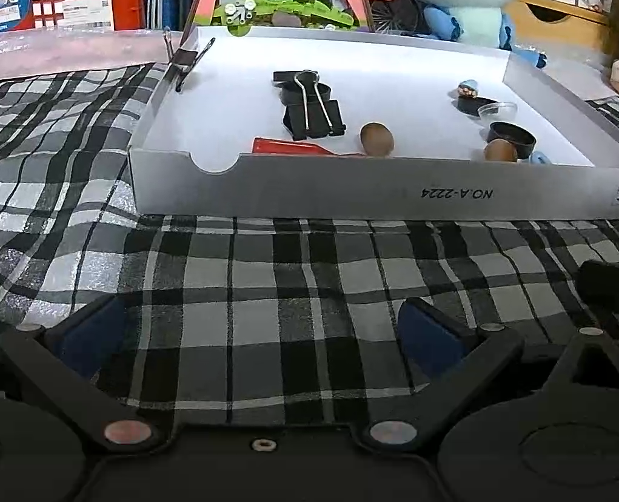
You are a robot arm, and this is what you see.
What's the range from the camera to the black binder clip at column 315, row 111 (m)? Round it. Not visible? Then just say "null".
The black binder clip at column 315, row 111 sits about 0.26 m away.
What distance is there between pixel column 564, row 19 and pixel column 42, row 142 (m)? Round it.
They're about 0.61 m apart.
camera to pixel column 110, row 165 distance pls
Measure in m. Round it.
0.21 m from the camera.
